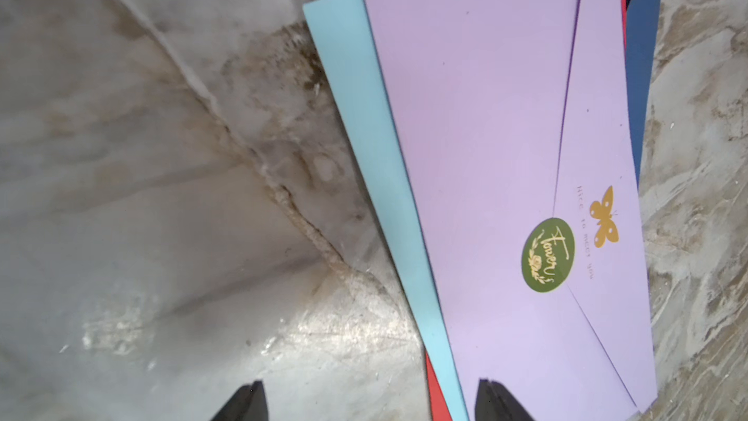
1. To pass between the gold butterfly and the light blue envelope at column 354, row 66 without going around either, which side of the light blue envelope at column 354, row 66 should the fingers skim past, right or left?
Right.
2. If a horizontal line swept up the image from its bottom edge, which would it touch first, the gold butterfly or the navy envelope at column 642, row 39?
The gold butterfly.
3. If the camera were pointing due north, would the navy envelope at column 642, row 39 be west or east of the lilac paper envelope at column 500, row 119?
East.
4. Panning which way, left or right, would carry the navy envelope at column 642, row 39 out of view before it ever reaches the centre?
Left.
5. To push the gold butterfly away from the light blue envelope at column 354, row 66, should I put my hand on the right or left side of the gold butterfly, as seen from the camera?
Left.
